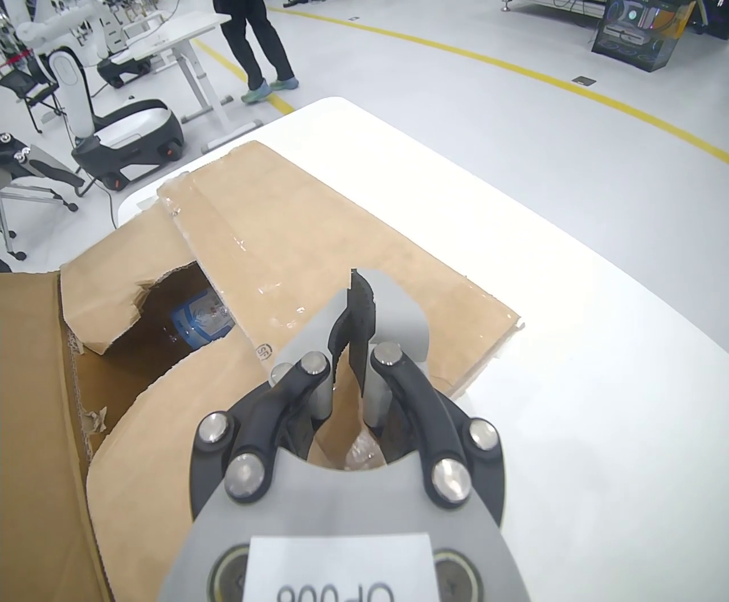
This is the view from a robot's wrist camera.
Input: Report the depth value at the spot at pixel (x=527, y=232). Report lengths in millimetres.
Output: 354
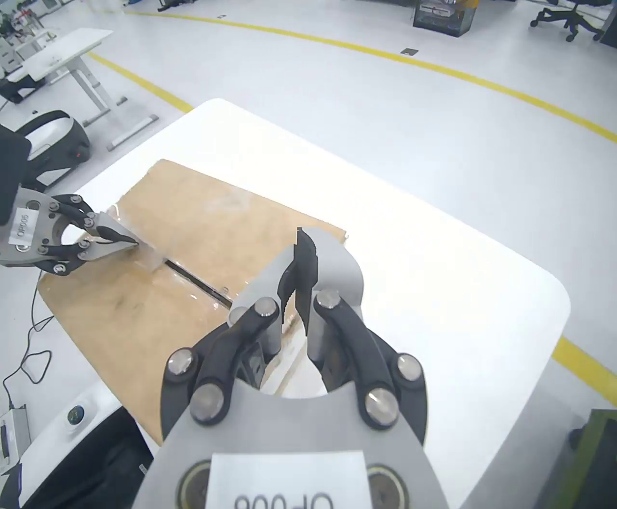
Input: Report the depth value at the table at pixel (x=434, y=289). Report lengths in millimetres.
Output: 349
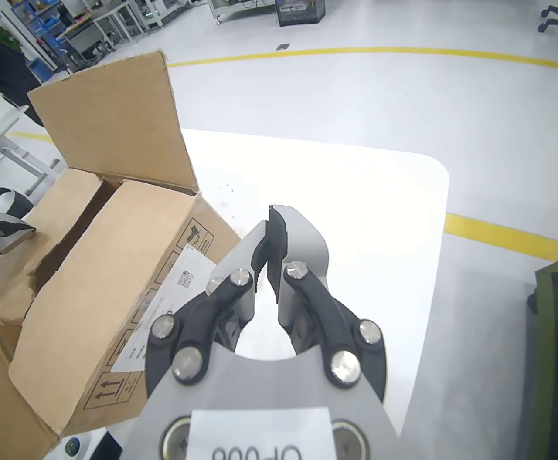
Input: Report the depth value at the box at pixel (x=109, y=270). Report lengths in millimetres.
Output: 204
